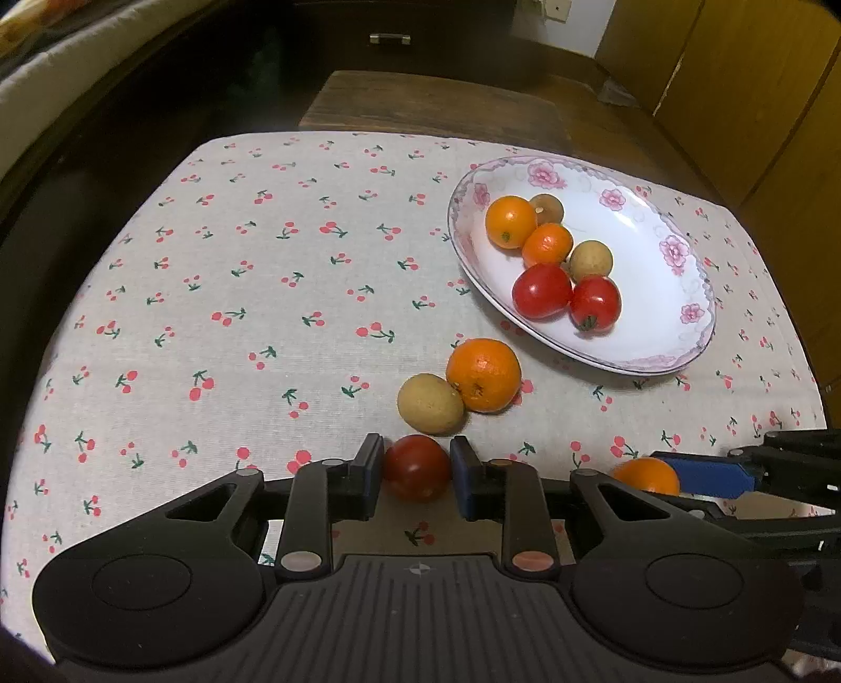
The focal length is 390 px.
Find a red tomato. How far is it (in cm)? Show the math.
Pixel: (417, 466)
Opposite edges: (417, 434), (417, 502)
Span in the image = 502 − 434 = 68 px
Actual span ≈ 2.6 cm
Distance from the camera = focal length × actual span ÷ span in the image = 390 × 2.6 ÷ 68 = 14.9 cm
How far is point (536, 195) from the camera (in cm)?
24.3
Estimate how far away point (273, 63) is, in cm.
65.7
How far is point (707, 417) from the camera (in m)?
0.200
